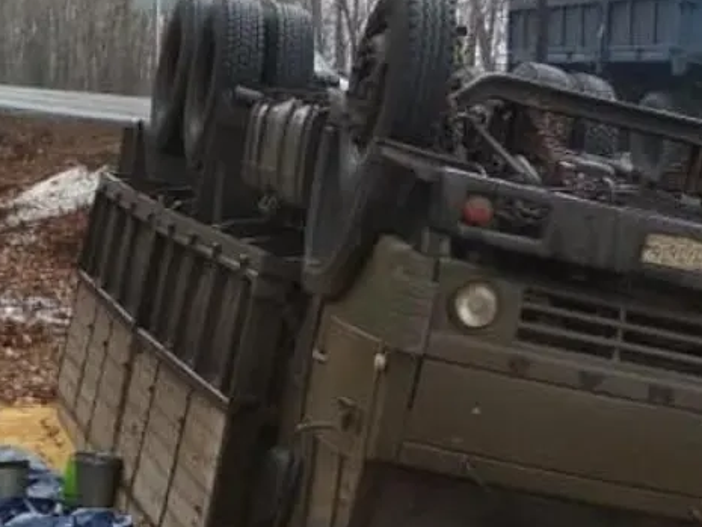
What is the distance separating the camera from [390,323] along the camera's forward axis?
4.34m

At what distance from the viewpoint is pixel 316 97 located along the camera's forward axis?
248 inches

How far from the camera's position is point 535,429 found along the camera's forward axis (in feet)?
14.2

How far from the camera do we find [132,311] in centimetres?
740

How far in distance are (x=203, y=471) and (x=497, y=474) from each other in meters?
1.53

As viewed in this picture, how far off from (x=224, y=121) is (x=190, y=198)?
2.58 ft

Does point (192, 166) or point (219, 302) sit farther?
point (192, 166)

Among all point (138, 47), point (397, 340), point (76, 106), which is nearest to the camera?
point (397, 340)

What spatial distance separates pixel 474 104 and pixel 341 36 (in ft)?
110

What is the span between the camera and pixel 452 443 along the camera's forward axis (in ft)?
14.2

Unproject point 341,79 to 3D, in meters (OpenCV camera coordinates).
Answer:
(-0.05, -0.94, 7.67)

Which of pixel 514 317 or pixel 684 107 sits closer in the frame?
pixel 514 317

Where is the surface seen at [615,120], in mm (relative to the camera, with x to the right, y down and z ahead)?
(905, -491, 5114)

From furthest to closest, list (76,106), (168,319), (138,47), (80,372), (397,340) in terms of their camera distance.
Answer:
(138,47), (76,106), (80,372), (168,319), (397,340)

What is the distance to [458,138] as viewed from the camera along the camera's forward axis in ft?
16.8

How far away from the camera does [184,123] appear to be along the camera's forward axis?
7474 millimetres

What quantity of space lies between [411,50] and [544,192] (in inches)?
28.8

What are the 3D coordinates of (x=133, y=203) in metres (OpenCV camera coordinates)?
(-1.12, -0.31, 7.83)

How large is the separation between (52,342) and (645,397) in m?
8.21

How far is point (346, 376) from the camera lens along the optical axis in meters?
4.62

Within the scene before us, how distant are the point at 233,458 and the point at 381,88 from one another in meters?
1.42

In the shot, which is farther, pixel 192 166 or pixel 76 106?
pixel 76 106

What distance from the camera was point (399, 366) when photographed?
4295 mm
